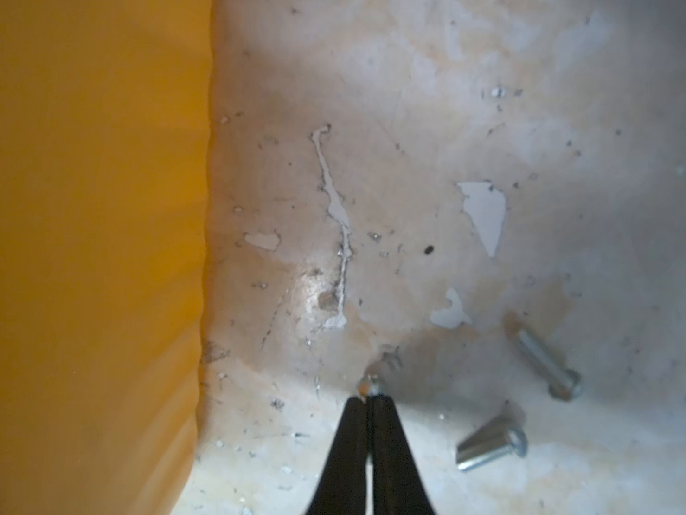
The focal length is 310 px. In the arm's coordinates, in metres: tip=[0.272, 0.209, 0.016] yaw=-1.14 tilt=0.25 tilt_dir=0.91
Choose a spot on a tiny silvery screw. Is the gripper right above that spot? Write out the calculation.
Tiny silvery screw: at (371, 384)
Spot straight below the gripper: (368, 420)
Offset right in the picture ≈ 0.001 m
Offset up in the picture ≈ 0.006 m
Picture right, in the arm's axes = (cos(yaw), sin(yaw)) = (cos(-1.14), sin(-1.14)) = (0.418, -0.909)
Picture up, in the arm's axes = (-sin(yaw), cos(yaw)) = (0.909, 0.418)
Move = offset right * picture right + offset up * picture up = 0.001 * (0.418, -0.909) + 0.006 * (0.909, 0.418) = (0.006, 0.002) m
Target = tip + move = (0.272, 0.209) + (0.006, 0.002) = (0.278, 0.211) m
Length of the move = sqrt(0.006^2 + 0.002^2) = 0.006 m
Lined up (within 0.02 m)? 0.006 < 0.02, so yes
